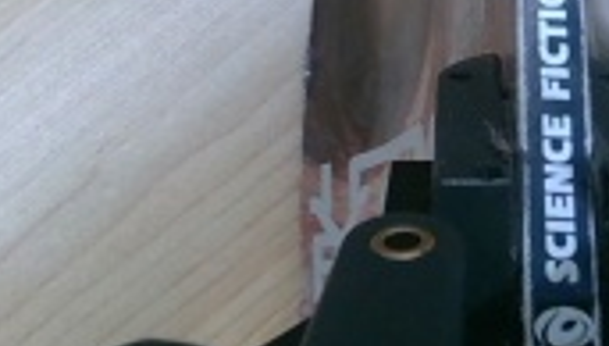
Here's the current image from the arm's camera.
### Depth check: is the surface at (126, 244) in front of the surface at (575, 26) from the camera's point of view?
No

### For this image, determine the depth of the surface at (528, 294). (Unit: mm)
About 77 mm

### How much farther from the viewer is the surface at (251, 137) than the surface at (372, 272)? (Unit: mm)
About 185 mm

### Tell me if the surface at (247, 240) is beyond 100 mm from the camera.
Yes

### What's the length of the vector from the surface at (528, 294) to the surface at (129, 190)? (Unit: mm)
About 194 mm

